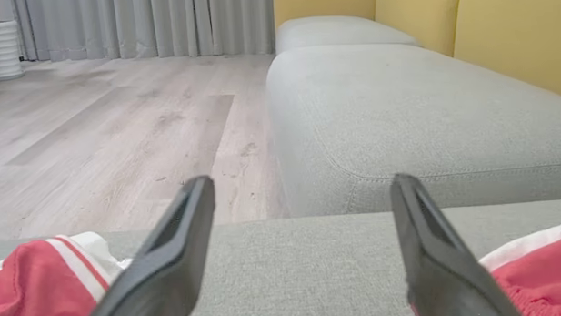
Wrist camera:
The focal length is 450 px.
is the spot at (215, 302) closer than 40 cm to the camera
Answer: yes
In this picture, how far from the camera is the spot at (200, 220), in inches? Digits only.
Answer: 3.6
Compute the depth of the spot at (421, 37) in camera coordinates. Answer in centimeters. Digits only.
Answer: 186.7
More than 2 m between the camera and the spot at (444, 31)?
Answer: no
